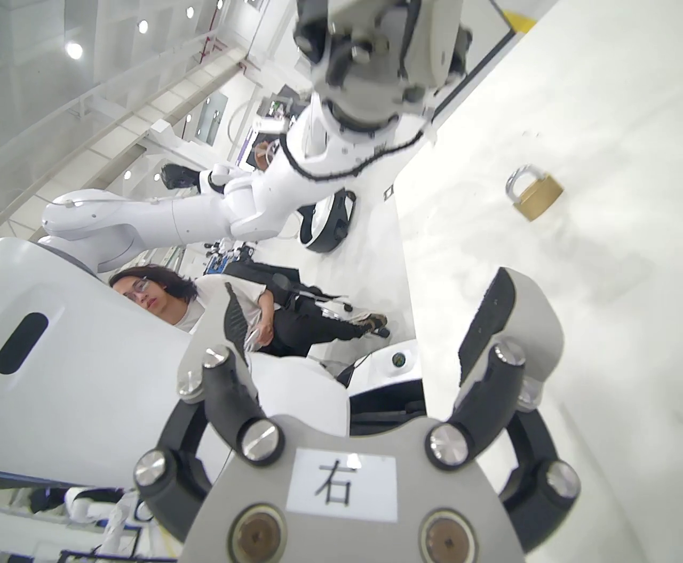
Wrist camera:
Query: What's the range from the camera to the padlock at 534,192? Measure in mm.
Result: 252 millimeters
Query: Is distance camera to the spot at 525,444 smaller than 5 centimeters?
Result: no
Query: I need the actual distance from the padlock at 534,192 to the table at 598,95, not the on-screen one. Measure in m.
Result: 0.137 meters
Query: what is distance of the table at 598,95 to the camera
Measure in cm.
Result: 25.0 centimeters
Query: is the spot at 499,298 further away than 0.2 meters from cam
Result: no
